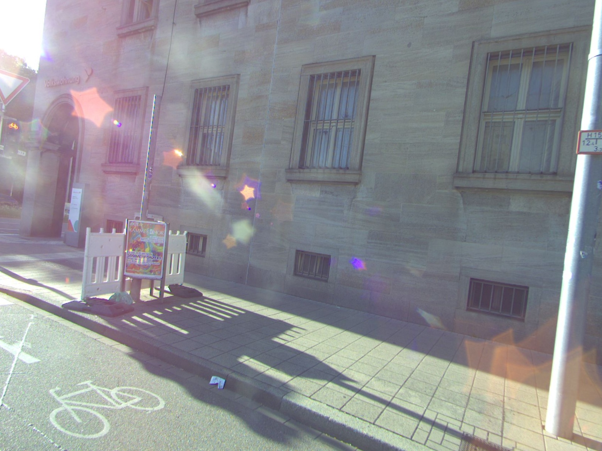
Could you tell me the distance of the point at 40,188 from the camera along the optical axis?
13.4m

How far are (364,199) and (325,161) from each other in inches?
45.4

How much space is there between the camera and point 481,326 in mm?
6095

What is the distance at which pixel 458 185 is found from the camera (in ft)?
20.8

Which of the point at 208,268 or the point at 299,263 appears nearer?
the point at 299,263

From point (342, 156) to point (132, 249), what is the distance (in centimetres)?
440

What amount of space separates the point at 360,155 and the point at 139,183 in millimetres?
6608

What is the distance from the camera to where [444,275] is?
21.2 ft

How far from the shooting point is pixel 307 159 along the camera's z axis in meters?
8.10

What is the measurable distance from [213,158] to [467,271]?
645 centimetres

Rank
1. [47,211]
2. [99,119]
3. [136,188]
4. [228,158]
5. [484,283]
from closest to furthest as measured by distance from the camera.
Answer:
[484,283] < [228,158] < [136,188] < [99,119] < [47,211]

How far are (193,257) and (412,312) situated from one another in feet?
17.8

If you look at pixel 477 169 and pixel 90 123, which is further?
pixel 90 123

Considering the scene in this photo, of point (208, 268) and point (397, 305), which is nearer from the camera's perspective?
point (397, 305)

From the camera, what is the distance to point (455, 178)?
635cm

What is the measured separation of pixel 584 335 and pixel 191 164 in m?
8.51

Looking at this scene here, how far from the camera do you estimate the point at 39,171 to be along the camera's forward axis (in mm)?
13348

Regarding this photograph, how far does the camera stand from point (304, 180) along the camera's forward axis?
776 centimetres

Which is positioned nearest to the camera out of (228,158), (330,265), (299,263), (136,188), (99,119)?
(330,265)

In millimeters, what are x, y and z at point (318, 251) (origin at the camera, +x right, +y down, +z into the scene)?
(349, 525, 7582)

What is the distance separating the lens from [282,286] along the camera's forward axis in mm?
7933

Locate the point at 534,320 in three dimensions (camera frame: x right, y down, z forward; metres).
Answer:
(3.55, 1.39, 5.78)

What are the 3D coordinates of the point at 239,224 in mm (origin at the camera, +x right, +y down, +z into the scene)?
(-1459, -7, 8643)
